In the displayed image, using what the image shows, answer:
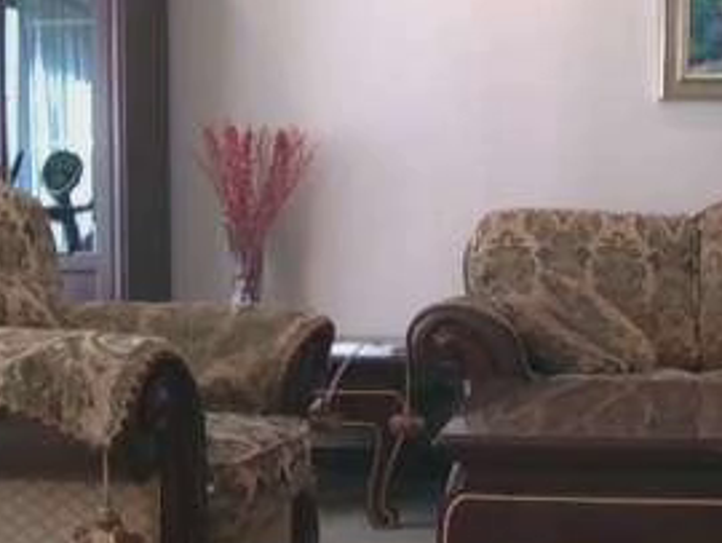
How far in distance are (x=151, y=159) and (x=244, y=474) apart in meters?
2.143

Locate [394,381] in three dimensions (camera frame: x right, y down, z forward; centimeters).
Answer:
(9.8, 31.1, 295.7)

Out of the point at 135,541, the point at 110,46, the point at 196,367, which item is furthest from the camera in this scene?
the point at 110,46

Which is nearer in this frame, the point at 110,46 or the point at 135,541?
the point at 135,541

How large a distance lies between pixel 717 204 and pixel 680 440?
2.103 m

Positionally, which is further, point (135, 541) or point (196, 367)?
point (196, 367)

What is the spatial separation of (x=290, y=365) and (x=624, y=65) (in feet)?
6.349

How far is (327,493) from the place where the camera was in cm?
336.6

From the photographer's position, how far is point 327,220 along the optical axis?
12.555 ft

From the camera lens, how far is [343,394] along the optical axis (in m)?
2.979

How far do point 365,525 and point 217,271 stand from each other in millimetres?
1254

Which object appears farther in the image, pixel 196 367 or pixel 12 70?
pixel 12 70

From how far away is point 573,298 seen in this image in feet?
9.646

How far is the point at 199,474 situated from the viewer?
169.4 cm

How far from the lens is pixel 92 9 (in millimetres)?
3573

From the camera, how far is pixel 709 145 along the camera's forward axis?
3.567 meters

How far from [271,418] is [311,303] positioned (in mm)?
1536

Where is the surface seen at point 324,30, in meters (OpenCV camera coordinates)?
(-0.119, -0.850, 3.828)

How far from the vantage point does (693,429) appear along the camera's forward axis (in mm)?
1622

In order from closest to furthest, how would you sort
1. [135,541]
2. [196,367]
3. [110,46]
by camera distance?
[135,541]
[196,367]
[110,46]

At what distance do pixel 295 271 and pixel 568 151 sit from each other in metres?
1.062

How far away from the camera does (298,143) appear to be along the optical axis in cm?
381.4

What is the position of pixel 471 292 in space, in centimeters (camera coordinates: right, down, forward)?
(36.4, 7.3, 340.6)
